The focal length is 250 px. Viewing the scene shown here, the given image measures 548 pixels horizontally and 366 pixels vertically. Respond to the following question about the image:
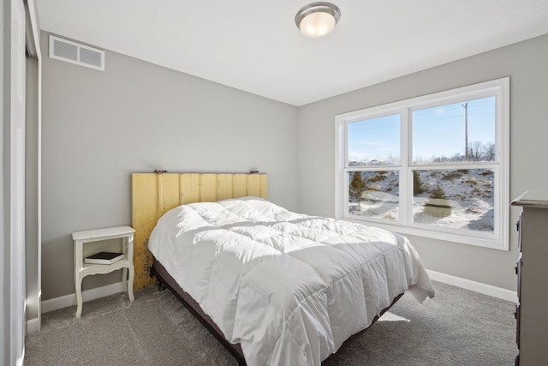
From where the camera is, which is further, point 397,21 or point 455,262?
point 455,262

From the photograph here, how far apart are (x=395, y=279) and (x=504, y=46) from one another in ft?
8.26

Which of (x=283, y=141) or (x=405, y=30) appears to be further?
(x=283, y=141)

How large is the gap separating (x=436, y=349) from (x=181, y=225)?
221cm

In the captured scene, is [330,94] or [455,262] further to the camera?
[330,94]

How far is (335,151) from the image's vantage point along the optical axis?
3.94 metres

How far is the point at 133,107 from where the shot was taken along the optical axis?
8.84ft

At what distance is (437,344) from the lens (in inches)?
72.4

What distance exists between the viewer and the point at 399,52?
8.49 feet

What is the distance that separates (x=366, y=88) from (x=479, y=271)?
255cm

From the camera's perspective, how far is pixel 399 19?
2.04 meters

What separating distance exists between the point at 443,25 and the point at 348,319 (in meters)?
2.39

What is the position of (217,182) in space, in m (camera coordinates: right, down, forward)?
(-0.73, -0.01, 3.32)

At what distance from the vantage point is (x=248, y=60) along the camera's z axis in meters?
2.77

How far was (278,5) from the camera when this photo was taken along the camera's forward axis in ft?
6.19

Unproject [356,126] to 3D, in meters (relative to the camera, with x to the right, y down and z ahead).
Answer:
(1.25, -0.86, 3.86)

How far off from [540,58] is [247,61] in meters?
2.75

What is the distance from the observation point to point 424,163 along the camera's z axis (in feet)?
10.3

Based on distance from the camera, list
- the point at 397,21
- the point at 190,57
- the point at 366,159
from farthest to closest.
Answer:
the point at 366,159 > the point at 190,57 > the point at 397,21

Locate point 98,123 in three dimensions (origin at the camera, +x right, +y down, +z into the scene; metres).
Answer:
(-1.71, -0.58, 2.49)

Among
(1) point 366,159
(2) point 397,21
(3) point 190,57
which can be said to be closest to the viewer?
(2) point 397,21

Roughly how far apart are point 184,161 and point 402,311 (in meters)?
2.76

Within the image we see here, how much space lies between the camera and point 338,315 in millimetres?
1347
